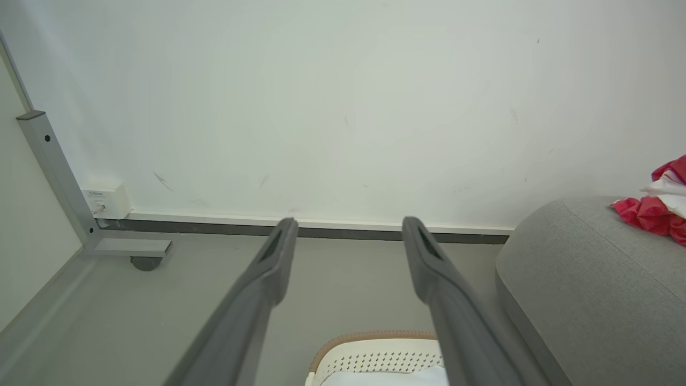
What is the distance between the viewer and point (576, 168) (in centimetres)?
75.9

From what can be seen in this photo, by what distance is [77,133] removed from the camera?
0.59 metres

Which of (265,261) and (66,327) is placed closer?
(265,261)

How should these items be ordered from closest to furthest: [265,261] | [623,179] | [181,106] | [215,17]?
[265,261] → [215,17] → [181,106] → [623,179]

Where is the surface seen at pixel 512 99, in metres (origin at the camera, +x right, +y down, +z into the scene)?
(0.415, -0.259, 0.633)

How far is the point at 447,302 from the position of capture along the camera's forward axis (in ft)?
0.23

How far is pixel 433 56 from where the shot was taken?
1.865 feet

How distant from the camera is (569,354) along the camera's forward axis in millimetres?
444

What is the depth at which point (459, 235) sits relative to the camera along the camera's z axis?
2.852 feet

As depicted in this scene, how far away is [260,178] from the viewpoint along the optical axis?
697 mm

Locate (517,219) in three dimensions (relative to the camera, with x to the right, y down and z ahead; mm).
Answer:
(575, 47, 859)

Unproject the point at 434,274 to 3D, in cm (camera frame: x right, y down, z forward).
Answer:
(2.7, 2.0, 7.7)

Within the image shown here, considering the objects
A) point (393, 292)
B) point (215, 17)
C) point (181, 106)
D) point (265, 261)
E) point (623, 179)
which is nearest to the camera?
point (265, 261)

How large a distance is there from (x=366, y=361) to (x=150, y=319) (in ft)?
1.53

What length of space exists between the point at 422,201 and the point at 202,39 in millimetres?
671

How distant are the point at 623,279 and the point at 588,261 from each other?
5.4 centimetres

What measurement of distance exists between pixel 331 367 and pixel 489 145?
0.65 m

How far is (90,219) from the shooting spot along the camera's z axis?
1.878ft

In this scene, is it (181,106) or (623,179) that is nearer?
(181,106)

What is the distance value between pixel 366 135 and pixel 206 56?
38.8cm

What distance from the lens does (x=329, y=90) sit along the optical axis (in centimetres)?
59.0

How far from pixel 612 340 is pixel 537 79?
1.850 ft

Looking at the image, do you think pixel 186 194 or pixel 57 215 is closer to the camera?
pixel 57 215
